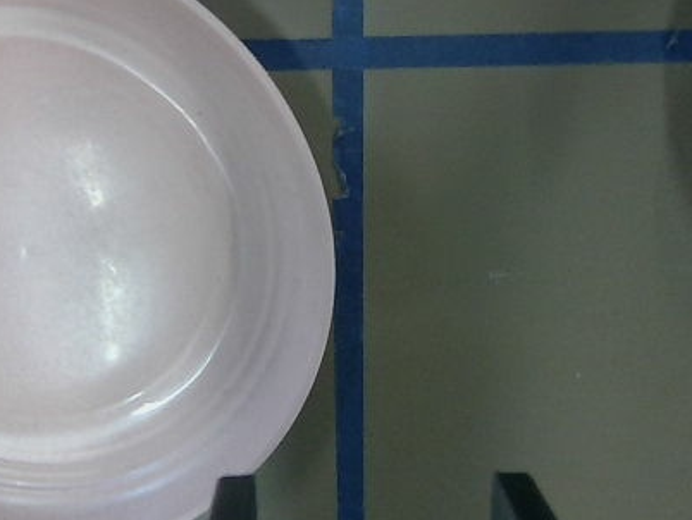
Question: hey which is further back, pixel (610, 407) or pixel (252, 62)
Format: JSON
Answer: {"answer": "pixel (610, 407)"}

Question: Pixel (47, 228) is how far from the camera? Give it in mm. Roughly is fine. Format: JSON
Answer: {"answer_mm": 256}

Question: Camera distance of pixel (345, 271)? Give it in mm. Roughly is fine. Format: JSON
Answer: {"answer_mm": 267}

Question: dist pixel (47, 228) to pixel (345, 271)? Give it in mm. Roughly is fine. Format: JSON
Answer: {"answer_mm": 99}

